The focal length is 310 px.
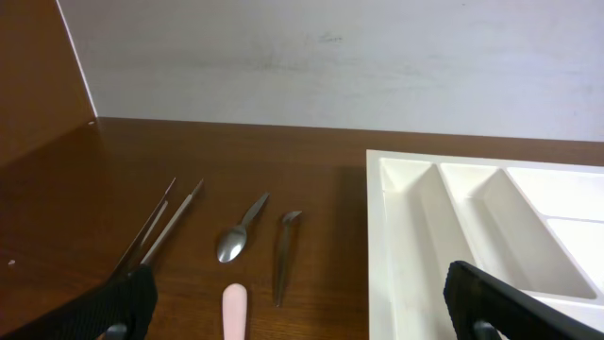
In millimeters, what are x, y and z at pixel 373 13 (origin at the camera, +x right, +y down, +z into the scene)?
(117, -261, 507)

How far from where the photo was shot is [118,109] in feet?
2.153

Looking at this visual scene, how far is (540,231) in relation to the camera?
11.92 inches

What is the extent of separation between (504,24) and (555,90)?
0.155 metres

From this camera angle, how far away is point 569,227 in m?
0.310

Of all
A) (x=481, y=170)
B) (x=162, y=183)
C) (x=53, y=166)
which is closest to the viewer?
(x=481, y=170)

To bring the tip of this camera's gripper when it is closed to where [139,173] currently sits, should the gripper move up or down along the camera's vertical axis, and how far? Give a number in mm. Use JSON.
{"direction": "up", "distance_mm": 30}

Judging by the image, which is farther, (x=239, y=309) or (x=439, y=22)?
(x=439, y=22)

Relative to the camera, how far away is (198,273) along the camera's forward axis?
1.017 feet

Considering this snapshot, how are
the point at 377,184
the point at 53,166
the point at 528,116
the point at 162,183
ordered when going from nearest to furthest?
the point at 377,184 < the point at 162,183 < the point at 53,166 < the point at 528,116

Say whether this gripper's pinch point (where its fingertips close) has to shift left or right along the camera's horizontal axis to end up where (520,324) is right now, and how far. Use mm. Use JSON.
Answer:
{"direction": "right", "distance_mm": 47}

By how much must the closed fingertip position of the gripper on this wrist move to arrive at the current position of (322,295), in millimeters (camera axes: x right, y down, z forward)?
(19, 83, 193)

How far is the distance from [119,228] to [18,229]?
12.1 centimetres

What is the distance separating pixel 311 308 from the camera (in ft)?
0.906

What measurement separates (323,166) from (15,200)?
43.5 cm

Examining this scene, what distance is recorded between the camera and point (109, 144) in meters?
0.561

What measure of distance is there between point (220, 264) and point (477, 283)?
28.3 cm

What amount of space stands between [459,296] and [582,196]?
436 millimetres

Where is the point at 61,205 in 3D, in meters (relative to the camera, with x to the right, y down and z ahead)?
(-0.323, 0.047, 0.405)

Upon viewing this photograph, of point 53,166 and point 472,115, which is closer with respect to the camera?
point 53,166

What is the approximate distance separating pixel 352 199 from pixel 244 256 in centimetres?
16.4

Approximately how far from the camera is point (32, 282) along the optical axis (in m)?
0.300

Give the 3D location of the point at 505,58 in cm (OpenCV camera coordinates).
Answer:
(34.3, -19.1, 51.5)

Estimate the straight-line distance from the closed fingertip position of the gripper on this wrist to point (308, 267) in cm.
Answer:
23.2

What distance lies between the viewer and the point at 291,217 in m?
0.383

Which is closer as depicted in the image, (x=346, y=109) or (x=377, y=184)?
(x=377, y=184)

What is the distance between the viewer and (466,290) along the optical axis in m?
0.085
